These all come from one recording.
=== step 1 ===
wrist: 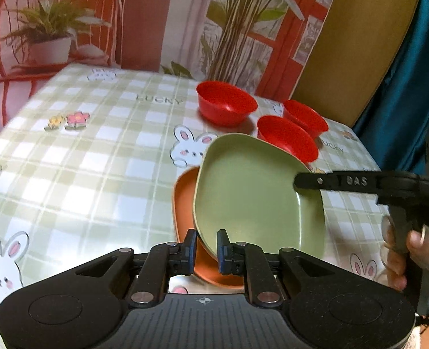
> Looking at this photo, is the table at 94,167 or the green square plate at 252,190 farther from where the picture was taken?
The table.
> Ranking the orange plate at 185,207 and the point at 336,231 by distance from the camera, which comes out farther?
The point at 336,231.
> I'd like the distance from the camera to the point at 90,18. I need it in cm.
36.0 cm.
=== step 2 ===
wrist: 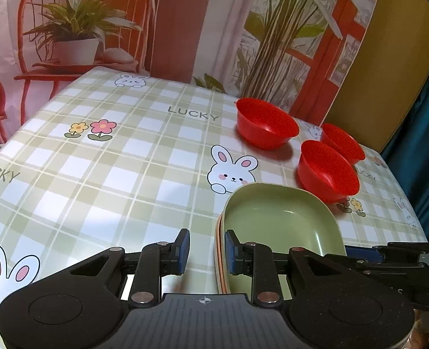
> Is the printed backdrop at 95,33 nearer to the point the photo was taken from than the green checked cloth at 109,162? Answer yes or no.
No.
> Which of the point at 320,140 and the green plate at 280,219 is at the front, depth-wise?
The green plate at 280,219.
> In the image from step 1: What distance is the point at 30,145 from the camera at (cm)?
23.6 cm.
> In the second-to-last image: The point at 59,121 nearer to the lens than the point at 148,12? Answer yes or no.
Yes.
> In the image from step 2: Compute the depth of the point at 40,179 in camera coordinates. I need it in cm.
19.8 cm.
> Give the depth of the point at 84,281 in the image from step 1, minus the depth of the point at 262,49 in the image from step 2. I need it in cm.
-38.6 cm.
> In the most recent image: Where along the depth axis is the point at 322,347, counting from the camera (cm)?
3.4 cm.
